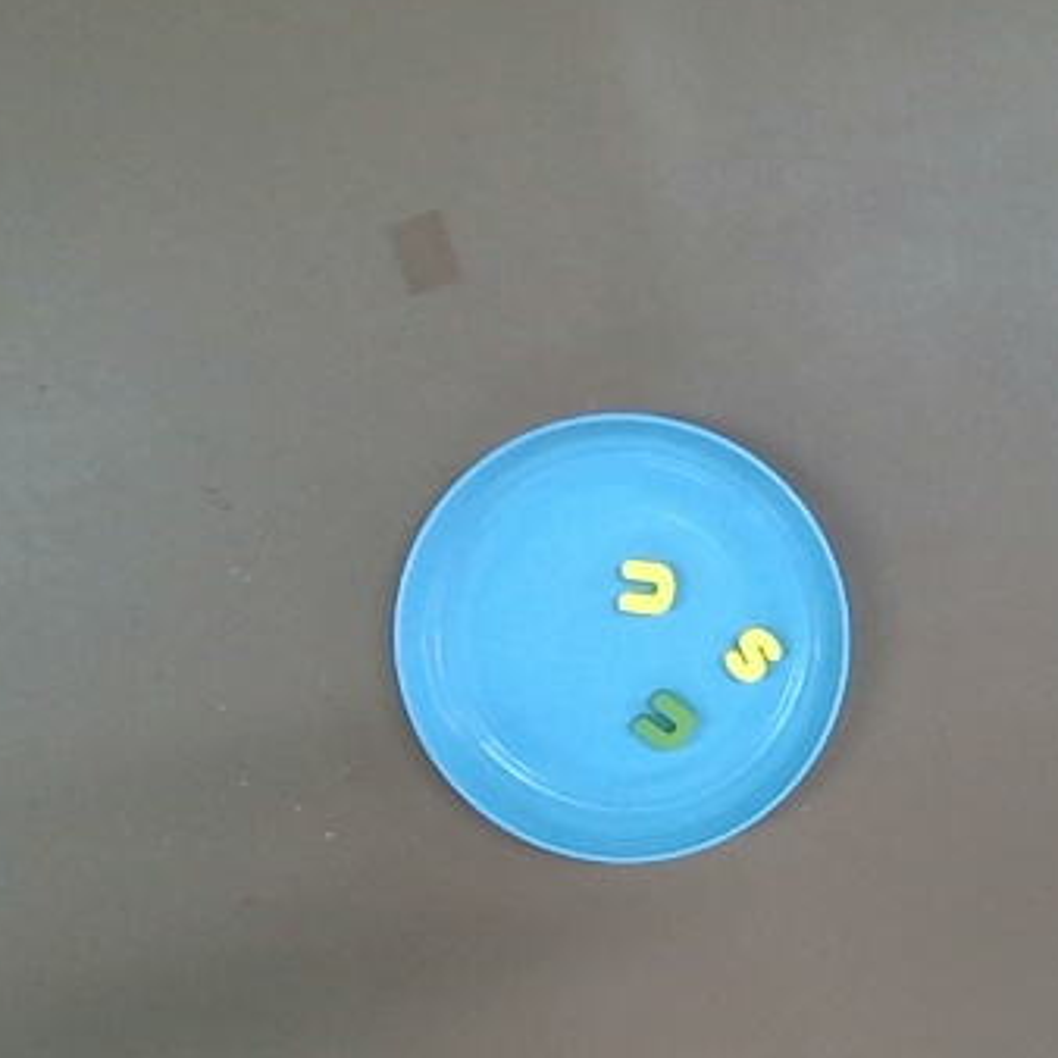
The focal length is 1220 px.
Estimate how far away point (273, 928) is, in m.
0.575
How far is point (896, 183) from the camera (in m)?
0.517
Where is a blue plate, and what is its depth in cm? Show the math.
Location: (530, 677)
Opposite edges: (463, 479), (780, 796)
Span in the image = √((780 − 463)² + (796 − 479)²) = 448 px
True span ≈ 19.6 cm
Distance from the camera = focal length × true span / span in the image = 1220 × 19.6 / 448 = 53.4 cm
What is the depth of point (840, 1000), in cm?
59.2
